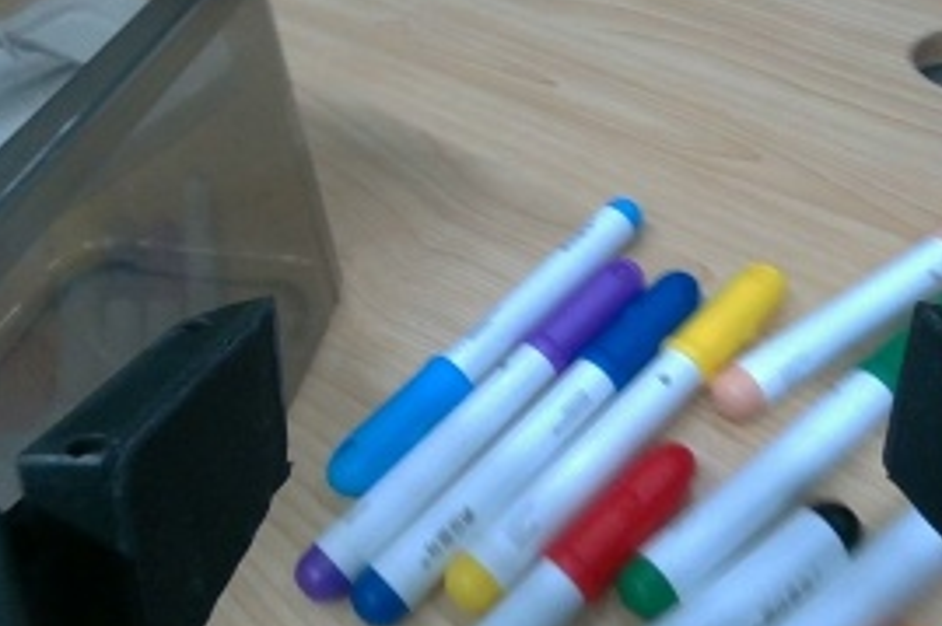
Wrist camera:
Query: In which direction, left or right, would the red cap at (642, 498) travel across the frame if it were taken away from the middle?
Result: Right.
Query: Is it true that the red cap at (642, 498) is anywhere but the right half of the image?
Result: No.
